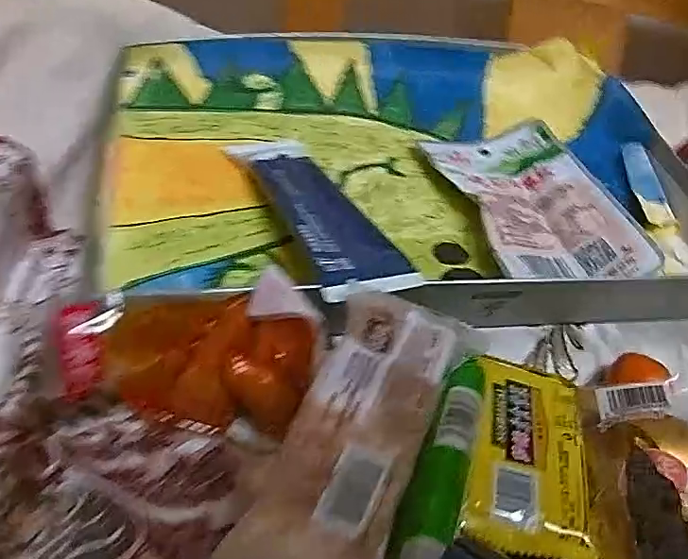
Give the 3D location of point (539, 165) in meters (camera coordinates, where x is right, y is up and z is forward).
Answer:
(0.121, 0.071, 0.418)

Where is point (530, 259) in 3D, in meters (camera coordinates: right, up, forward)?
(0.097, 0.012, 0.356)

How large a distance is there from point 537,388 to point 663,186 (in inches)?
8.24

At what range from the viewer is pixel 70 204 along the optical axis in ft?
1.240

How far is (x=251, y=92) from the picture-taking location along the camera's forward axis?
45.7 cm

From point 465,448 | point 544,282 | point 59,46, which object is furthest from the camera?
point 59,46

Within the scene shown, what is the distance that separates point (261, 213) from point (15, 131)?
149 millimetres

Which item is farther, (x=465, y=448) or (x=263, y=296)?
(x=263, y=296)

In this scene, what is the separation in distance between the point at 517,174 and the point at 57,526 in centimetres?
33.1

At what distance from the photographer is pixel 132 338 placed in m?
0.235

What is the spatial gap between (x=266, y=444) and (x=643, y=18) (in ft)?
1.755

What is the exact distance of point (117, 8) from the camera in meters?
0.446

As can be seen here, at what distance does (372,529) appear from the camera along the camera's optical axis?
17.4 cm

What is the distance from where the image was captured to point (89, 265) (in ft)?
0.977

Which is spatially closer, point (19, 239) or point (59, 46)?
point (19, 239)

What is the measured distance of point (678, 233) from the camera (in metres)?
0.400

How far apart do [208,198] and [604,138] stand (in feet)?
0.893

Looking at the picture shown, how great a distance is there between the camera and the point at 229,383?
0.250 m

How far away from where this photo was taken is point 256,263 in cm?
34.5

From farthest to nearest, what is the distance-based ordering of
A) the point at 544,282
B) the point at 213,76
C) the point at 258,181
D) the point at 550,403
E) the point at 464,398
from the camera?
the point at 213,76
the point at 258,181
the point at 544,282
the point at 550,403
the point at 464,398

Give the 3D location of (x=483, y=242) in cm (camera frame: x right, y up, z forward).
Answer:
(7.6, 2.1, 37.6)

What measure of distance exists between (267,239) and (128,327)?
0.136 meters
